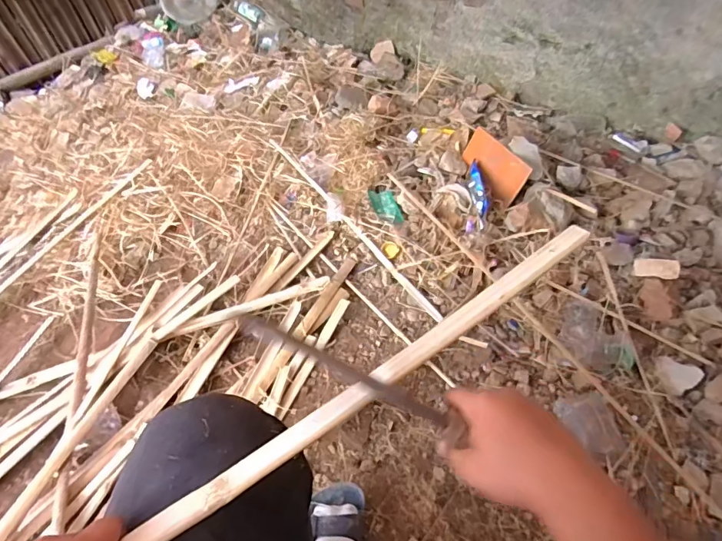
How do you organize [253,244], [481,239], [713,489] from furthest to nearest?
[253,244]
[481,239]
[713,489]

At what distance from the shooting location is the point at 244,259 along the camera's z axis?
1.083m

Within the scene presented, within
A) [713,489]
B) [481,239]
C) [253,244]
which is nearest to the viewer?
[713,489]

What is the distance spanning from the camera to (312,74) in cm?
145.5

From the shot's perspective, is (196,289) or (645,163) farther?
(645,163)

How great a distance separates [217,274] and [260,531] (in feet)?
2.409

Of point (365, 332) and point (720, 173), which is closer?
point (365, 332)

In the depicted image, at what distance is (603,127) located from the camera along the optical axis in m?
1.254

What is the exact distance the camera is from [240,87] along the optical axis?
1463mm

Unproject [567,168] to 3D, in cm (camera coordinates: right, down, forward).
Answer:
(50.7, -24.9, 108.8)

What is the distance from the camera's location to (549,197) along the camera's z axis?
99.7 centimetres

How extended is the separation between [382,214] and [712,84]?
85.2cm

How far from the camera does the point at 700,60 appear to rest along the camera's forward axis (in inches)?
40.60

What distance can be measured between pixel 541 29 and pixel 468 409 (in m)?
1.213

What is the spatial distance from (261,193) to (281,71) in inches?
23.03

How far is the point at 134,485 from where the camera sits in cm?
39.5

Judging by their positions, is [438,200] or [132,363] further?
[438,200]

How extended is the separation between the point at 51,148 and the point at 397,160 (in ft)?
3.555

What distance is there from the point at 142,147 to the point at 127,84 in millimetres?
434

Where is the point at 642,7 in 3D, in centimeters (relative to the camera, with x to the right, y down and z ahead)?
(66.4, -62.1, 104.7)

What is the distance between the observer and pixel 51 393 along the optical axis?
879 millimetres

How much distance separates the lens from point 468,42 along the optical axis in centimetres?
135.0

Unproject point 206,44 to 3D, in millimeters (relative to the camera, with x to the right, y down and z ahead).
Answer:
(-580, -849, 1671)
